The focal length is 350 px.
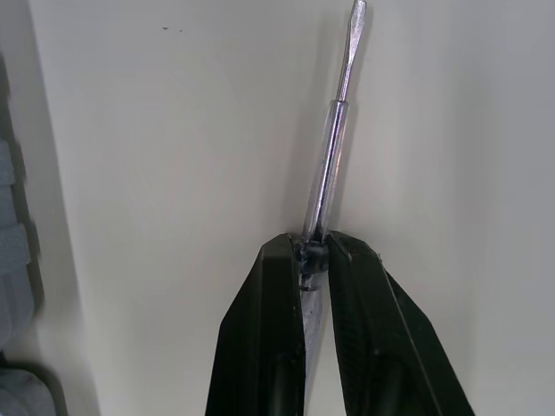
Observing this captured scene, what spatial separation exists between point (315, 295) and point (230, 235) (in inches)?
1.19

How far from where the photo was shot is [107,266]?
0.11 meters

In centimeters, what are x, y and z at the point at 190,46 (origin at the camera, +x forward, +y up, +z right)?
(9.4, 4.3, -2.3)

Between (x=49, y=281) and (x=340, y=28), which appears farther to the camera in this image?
(x=49, y=281)

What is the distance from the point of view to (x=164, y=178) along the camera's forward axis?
0.331 feet

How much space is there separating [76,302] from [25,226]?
28mm

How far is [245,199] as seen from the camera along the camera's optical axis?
0.336ft

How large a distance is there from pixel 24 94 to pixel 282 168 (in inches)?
2.97

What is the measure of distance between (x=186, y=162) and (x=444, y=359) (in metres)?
0.08

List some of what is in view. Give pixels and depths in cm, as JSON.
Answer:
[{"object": "screwdriver", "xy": [331, 146], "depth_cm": 9.2}]

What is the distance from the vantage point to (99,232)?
10.7cm

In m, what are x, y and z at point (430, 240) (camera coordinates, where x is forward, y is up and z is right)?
(0.099, -0.009, 0.043)

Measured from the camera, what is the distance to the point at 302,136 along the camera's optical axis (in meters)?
0.10

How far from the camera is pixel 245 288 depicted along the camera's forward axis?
0.07 metres

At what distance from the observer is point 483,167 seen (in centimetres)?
9.3

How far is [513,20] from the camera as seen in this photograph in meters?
0.09
